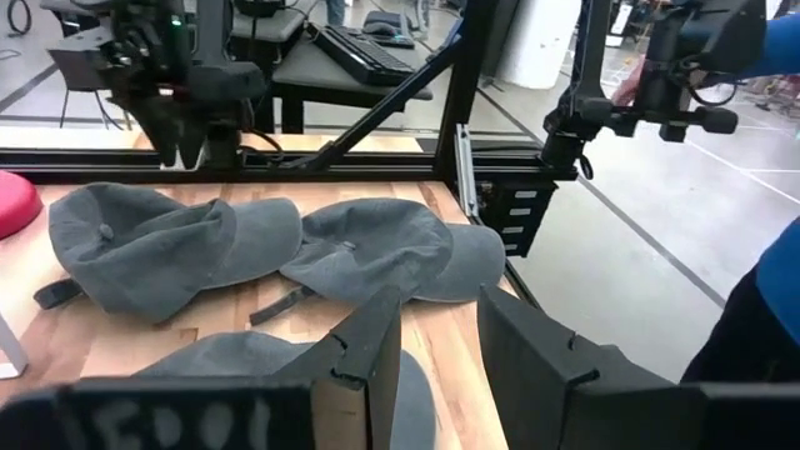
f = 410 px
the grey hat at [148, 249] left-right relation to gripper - left
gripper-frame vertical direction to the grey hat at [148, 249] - down
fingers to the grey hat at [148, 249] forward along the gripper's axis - 25 cm
